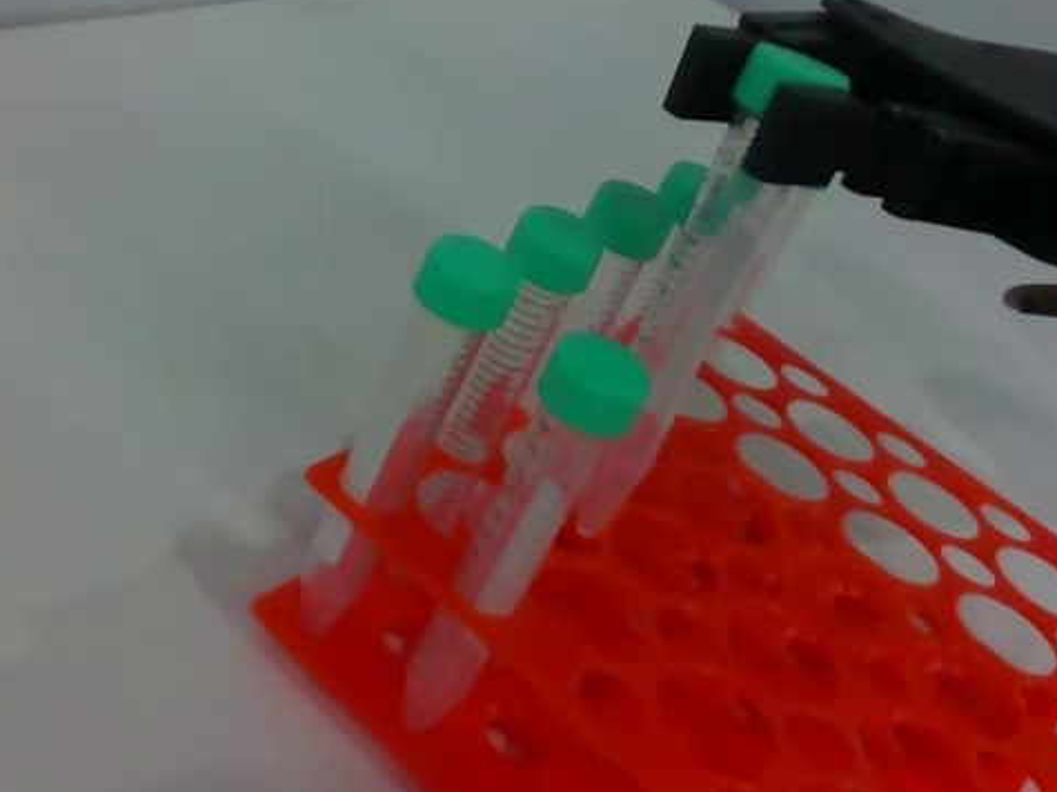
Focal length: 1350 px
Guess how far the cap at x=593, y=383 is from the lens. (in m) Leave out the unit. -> 0.261
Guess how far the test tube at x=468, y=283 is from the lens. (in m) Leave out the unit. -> 0.273
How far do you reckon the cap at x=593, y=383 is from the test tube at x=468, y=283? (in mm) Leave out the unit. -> 33
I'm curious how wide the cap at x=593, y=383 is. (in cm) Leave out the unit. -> 2.0
